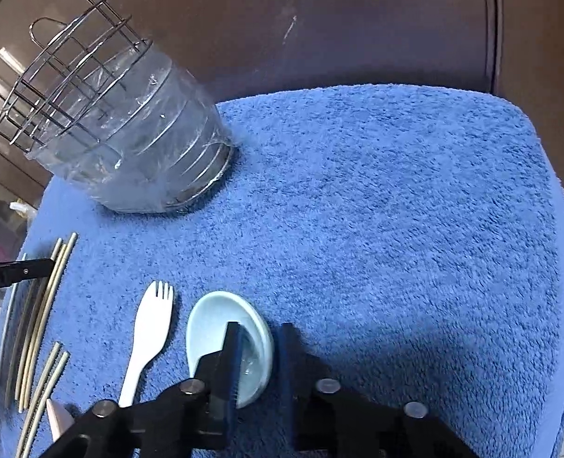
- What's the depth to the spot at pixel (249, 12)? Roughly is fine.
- 0.16 m.
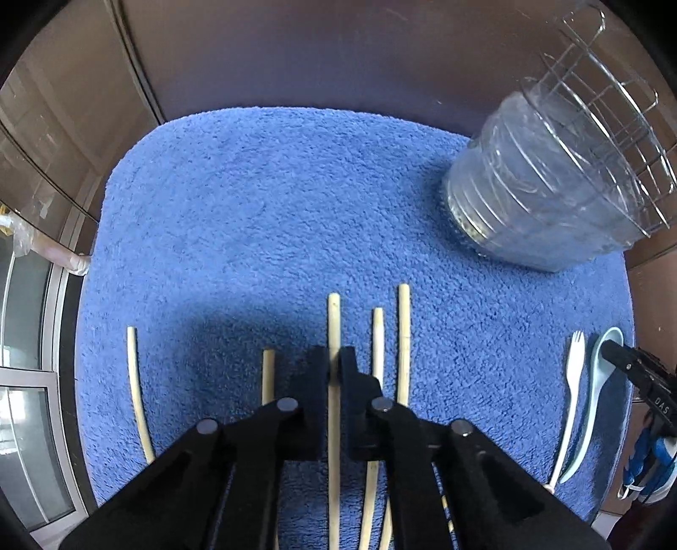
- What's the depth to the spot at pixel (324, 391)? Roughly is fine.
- 0.09 m.
